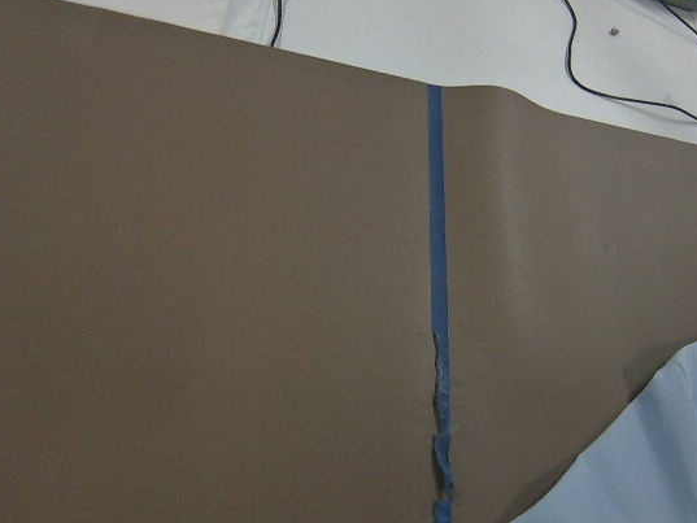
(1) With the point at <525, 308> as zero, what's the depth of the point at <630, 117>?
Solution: 28.4 centimeters
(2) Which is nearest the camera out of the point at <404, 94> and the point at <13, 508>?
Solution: the point at <13, 508>
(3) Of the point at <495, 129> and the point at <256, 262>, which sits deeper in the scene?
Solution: the point at <495, 129>
